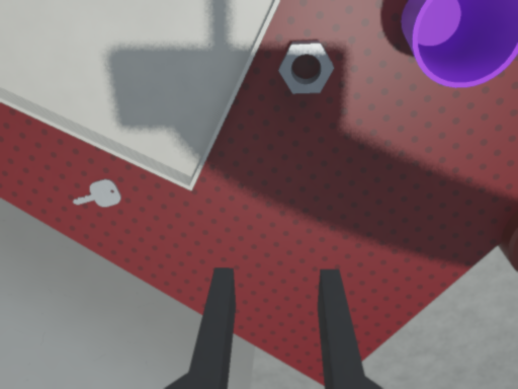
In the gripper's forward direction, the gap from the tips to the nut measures 11 inches.
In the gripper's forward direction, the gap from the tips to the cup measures 10 inches.
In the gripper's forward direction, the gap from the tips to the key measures 11 inches.
